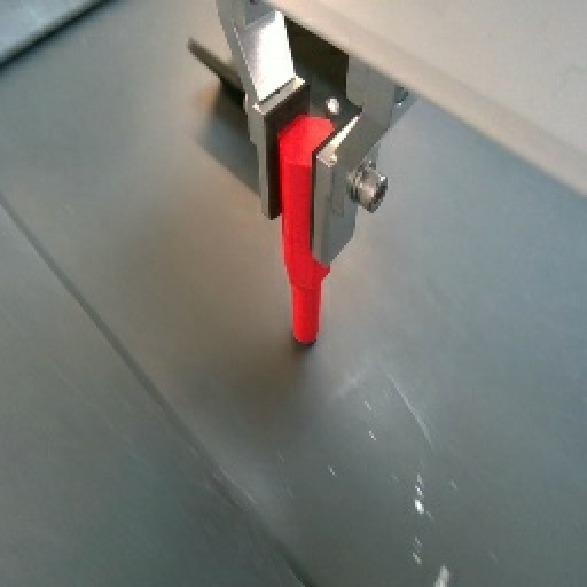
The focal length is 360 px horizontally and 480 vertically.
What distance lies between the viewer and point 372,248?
23.4cm

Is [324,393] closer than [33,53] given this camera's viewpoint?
Yes

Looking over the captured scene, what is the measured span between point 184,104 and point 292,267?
187 millimetres

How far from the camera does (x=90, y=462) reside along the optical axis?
142 mm

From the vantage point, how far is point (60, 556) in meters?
0.114

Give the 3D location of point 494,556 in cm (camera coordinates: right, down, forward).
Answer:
(9.7, 9.2, 16.5)

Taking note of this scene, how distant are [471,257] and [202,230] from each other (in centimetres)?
17.7

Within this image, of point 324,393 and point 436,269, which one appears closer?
point 324,393

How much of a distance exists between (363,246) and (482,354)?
0.085 meters

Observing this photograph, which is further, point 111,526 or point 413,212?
point 413,212

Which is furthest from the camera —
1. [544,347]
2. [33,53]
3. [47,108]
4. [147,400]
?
[33,53]

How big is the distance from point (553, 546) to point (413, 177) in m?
0.182

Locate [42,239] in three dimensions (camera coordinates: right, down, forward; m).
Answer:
(-0.161, -0.026, 0.233)

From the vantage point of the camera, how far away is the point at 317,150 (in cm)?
12.0

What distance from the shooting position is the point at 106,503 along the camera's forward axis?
0.439 feet

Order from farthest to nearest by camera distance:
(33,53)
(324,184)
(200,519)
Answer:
1. (33,53)
2. (200,519)
3. (324,184)

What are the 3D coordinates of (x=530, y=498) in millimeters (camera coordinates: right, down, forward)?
(121, 76, 175)

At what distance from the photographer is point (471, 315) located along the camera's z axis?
0.215m

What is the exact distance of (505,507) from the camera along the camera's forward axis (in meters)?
0.173

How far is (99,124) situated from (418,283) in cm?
25.3

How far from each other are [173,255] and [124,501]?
12.1 centimetres

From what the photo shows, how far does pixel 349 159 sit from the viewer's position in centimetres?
11.4

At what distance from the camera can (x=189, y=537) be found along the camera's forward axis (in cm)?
14.1
